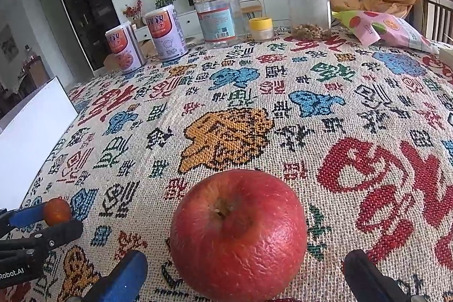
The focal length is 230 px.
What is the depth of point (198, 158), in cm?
20.0
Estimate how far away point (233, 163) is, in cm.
19.1
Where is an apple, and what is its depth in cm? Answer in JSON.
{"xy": [238, 235], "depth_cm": 9.2}
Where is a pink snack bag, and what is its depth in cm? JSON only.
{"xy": [384, 28], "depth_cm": 28.7}
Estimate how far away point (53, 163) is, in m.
0.27
